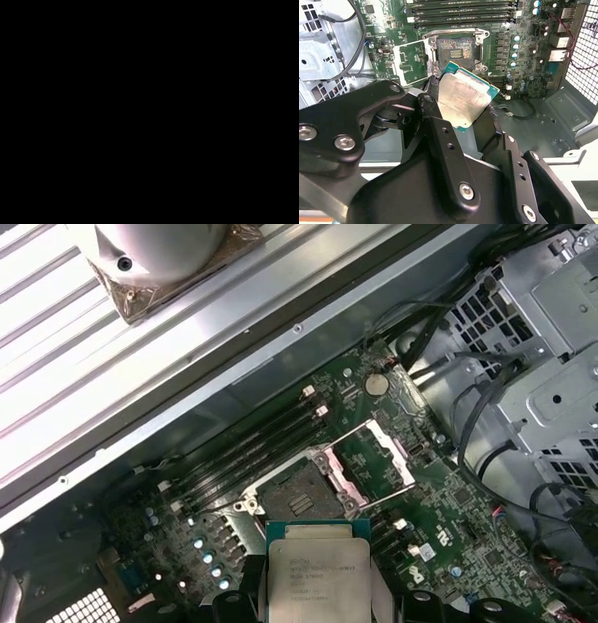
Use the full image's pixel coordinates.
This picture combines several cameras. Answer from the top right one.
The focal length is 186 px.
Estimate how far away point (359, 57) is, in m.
0.318
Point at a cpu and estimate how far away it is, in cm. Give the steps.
Location: (462, 99)
Opposite edges: (438, 85), (482, 111)
Size in pixels = sqrt((482 - 438)**2 + (111 - 85)**2) = 51 px
Actual size ~ 4.0 cm
Distance = focal length * actual size / size in pixels = 186 * 4.0 / 51 = 14.6 cm
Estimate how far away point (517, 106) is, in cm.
32.8
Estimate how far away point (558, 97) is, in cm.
26.9
